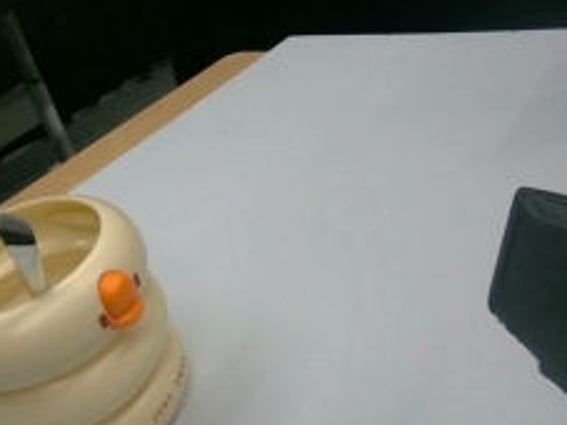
What's the straight distance from the orange knob at pixel column 121, row 298 over to the cream ringed holder at pixel column 68, row 343, in millimeters? 25
How much is the distance from point column 415, row 321 to point column 345, row 146, in millimeters? 193
Work out how far point column 281, row 281 is from point column 390, row 13. Give it in millimeters. 803
How far is point column 345, row 146 from me, looking through this camera, in millimeters? 442
what is the distance from camera to point column 390, row 13 minus the distance to the cream ringed holder at pixel column 68, row 343
Give it in millimeters. 815
Please estimate how far point column 540, row 326 lies from point column 156, row 198. Give it in millimeters. 367
